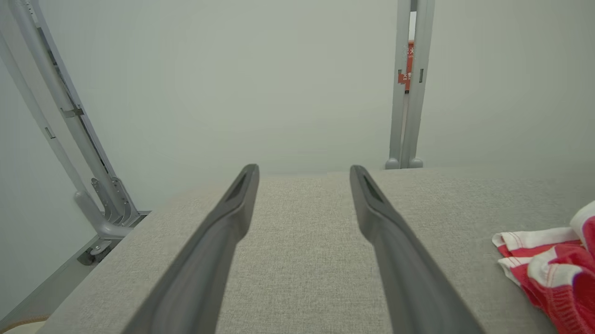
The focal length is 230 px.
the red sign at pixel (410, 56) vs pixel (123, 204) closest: The red sign at pixel (410, 56).
